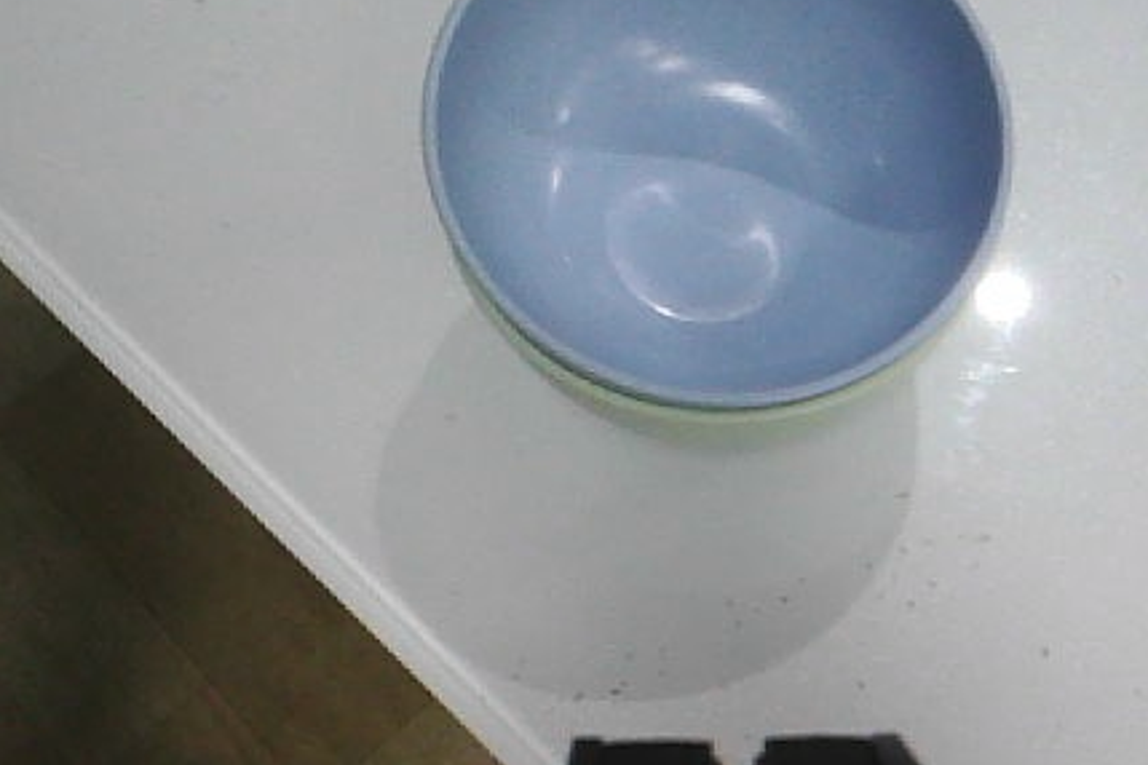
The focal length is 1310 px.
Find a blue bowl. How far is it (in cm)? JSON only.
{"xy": [718, 124], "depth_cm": 36.7}
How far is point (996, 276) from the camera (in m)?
0.385
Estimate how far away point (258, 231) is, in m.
0.385
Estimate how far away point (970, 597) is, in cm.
34.4
